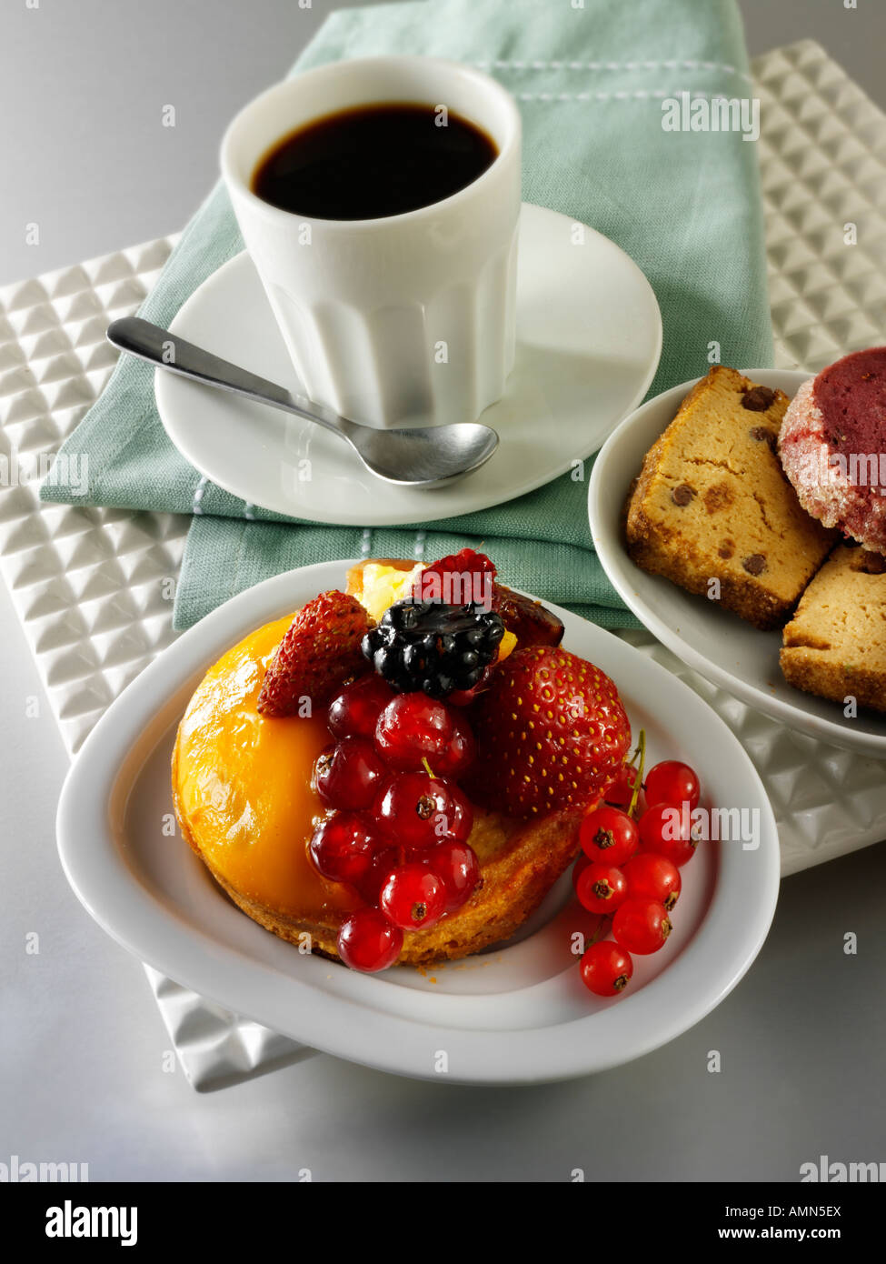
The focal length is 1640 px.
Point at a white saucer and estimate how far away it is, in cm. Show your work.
Position in the image: (443, 1001)
Opposite edges: (58, 835), (756, 950)
Size in pixels = √((756 - 58)² + (950 - 835)²) = 707 px
Real size ≈ 14.1 cm
Distance = focal length × real size / size in pixels = 1640 × 14.1 / 707 = 32.7 cm
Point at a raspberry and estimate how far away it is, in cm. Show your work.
Position in the image: (456, 579)
Opposite edges: (413, 589), (495, 571)
Size in pixels = √((495 - 413)² + (589 - 571)²) = 84 px
Real size ≈ 1.7 cm
Distance = focal length × real size / size in pixels = 1640 × 1.7 / 84 = 33.2 cm
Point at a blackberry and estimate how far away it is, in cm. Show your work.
Position in the image: (433, 646)
Opposite edges: (363, 651), (500, 641)
Size in pixels = √((500 - 363)² + (651 - 641)²) = 137 px
Real size ≈ 2.6 cm
Distance = focal length × real size / size in pixels = 1640 × 2.6 / 137 = 31.1 cm
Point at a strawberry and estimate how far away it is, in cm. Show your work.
Position in the image: (546, 735)
Opposite edges: (508, 814), (582, 658)
Size in pixels = √((582 - 508)² + (814 - 658)²) = 173 px
Real size ≈ 3.4 cm
Distance = focal length × real size / size in pixels = 1640 × 3.4 / 173 = 32.2 cm
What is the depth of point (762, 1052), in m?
0.360
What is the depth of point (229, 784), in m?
0.331
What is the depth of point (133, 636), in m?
0.413
